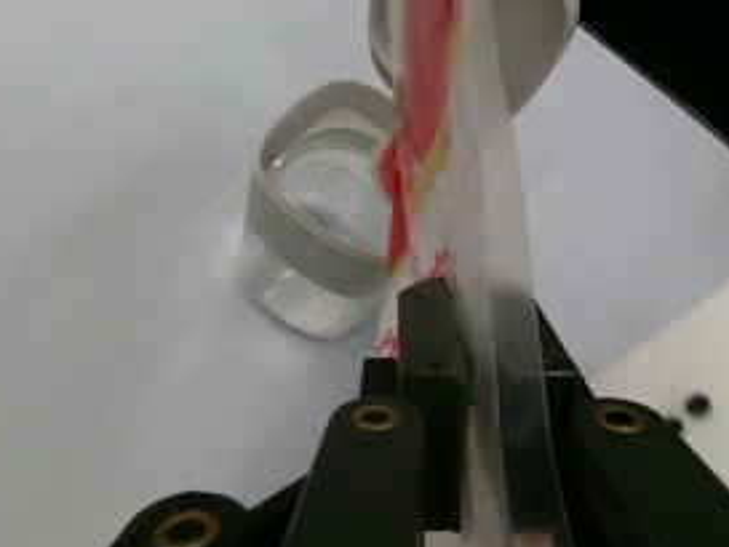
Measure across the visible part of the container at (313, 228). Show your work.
Actual span ≈ 11.8 cm
Opposite edges: (310, 337), (318, 89)
Apparent span = sqrt((318 - 310)^2 + (337 - 89)^2) = 248 px
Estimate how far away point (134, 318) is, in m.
0.28
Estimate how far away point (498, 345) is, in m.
0.08
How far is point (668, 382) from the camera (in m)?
0.13
